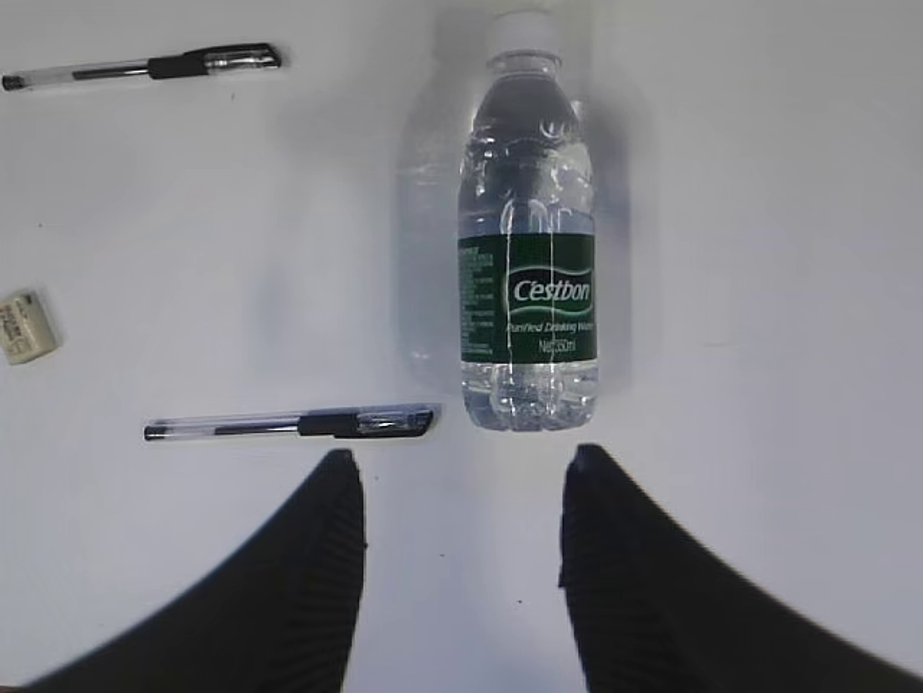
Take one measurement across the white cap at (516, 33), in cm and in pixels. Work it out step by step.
Physical span: about 2.8 cm
Edges: (489, 35), (556, 31)
Span in the image = sqrt((556 - 489)^2 + (35 - 31)^2) = 67 px
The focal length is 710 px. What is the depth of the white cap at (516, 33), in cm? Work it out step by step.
Depth = focal length * physical span / span in the image = 710 * 2.8 / 67 = 29.7 cm
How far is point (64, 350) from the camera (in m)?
0.380
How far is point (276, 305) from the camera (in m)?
0.363
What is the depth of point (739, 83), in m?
0.326
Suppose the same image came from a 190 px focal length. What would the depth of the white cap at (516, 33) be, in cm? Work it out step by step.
Depth = focal length * physical span / span in the image = 190 * 2.8 / 67 = 7.9 cm
